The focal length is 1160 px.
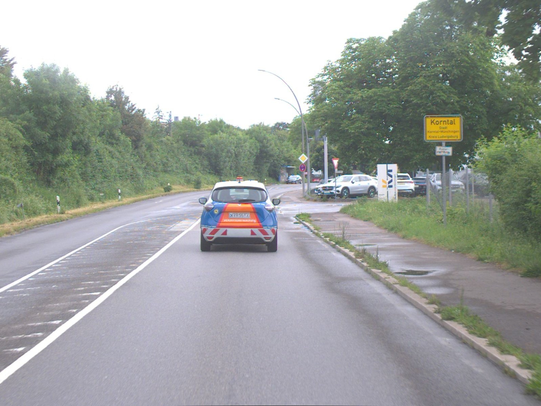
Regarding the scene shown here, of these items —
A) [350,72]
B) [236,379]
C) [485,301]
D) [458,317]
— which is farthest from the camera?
[350,72]

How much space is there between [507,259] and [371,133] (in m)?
34.8

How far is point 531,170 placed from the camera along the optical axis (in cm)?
2445

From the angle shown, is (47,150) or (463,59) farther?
(47,150)

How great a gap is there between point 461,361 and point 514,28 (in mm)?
7215

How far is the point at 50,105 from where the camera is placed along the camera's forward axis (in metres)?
68.9

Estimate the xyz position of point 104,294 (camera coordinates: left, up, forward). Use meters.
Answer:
(2.26, -1.24, 15.84)

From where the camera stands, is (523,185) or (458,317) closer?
(458,317)

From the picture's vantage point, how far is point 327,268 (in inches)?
822

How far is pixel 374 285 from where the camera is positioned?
1742 centimetres

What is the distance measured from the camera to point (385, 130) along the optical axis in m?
54.6

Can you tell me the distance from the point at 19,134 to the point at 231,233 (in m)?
42.6

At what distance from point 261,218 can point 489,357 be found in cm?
1451

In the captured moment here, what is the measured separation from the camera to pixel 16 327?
492 inches

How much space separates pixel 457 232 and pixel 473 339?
16.1 metres

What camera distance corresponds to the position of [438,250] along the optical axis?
24.4 meters

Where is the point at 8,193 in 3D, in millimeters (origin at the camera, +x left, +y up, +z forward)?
(12470, 438, 55062)

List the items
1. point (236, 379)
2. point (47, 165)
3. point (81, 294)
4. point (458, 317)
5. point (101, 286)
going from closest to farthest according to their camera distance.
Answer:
point (236, 379) → point (458, 317) → point (81, 294) → point (101, 286) → point (47, 165)

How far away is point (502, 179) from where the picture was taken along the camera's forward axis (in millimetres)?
26730

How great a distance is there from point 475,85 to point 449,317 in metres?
42.2

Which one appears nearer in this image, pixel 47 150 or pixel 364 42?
pixel 364 42

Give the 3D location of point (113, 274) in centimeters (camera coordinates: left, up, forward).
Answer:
(260, -118, 1927)

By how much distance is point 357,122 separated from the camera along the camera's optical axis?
2147 inches
